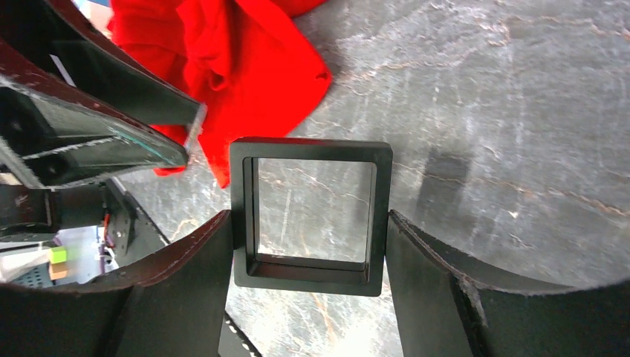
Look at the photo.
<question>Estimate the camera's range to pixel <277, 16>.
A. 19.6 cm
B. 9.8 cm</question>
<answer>A</answer>
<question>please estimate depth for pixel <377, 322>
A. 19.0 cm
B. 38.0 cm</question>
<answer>A</answer>
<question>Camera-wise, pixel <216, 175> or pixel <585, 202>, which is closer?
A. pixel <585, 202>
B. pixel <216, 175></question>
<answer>A</answer>
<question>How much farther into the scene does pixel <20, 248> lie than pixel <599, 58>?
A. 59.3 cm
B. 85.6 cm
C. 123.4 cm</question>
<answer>A</answer>
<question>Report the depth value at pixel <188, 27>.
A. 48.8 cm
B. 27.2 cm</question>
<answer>B</answer>
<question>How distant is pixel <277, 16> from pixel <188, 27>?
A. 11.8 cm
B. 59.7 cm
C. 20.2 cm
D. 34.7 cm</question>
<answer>A</answer>
